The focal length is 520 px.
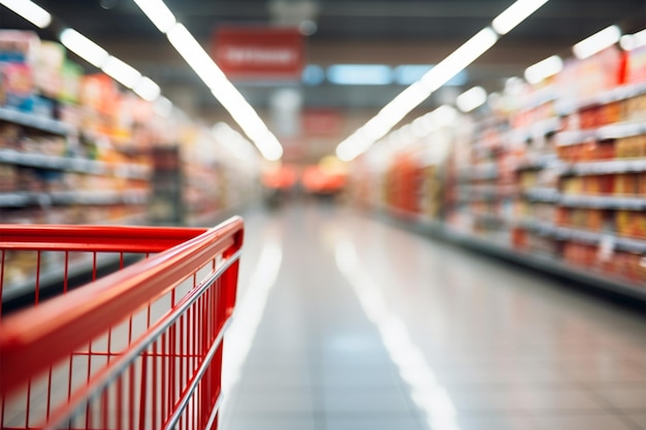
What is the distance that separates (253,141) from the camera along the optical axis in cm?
2598

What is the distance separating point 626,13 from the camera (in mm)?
10086

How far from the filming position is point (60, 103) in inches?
214

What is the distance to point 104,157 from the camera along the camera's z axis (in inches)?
267

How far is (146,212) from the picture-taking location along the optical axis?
9.45m

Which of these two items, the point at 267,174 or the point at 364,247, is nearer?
the point at 364,247

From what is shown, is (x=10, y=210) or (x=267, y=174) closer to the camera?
(x=10, y=210)

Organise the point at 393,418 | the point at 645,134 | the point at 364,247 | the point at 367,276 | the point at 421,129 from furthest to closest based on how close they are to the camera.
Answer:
the point at 421,129
the point at 364,247
the point at 367,276
the point at 645,134
the point at 393,418

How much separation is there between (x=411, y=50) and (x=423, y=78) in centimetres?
274

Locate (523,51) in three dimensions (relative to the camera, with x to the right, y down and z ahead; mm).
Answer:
(4475, -3658, 11617)

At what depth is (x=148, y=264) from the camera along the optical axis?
108cm

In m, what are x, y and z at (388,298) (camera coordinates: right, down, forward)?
(0.67, 0.86, 5.35)

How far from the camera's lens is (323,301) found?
5.20 m

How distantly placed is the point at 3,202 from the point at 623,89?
5.56 meters

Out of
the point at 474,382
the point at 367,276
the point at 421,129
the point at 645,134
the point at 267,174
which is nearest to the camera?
the point at 474,382

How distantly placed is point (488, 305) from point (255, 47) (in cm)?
455

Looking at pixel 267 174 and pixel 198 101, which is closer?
pixel 198 101

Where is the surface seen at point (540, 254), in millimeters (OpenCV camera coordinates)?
(2698, 487, 6473)

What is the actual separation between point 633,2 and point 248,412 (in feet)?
35.1

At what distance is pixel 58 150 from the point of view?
540 cm

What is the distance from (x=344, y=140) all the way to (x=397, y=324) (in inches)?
957

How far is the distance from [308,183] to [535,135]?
39.7 metres

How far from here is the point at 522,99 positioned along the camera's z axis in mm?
7031
